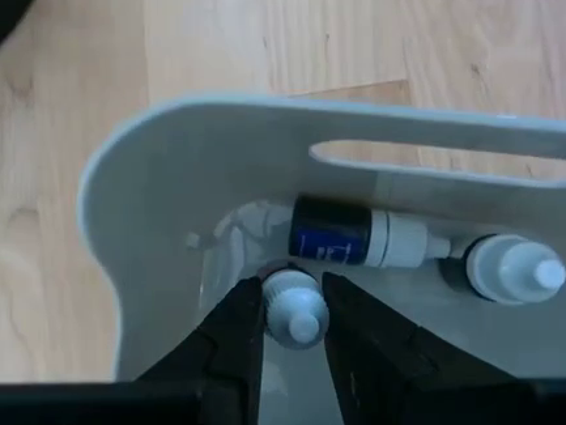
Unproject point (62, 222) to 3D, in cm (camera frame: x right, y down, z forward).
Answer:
(-8.0, 0.4, 14.7)

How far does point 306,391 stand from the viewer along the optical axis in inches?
5.33

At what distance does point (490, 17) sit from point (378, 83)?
0.042 m

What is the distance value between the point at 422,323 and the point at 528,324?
0.106 feet

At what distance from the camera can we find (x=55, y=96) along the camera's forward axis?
151 mm

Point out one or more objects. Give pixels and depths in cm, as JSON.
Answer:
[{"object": "small white-capped food coloring bottle", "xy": [294, 306], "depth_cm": 8.9}, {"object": "dark blue bottle", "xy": [345, 230], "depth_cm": 11.2}]

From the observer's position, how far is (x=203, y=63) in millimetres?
149

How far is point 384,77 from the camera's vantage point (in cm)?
14.6

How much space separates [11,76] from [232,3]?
88 millimetres

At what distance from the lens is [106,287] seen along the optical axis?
0.145 metres

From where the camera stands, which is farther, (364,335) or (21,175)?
(21,175)

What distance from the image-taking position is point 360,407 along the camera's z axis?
0.259 ft

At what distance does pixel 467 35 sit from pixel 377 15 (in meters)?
0.030

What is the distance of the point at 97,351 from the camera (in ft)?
0.470

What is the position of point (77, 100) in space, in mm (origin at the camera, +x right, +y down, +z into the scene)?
(-76, -42, 150)

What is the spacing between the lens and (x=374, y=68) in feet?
0.479

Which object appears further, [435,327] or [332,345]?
[435,327]

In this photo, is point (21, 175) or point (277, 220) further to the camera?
point (21, 175)
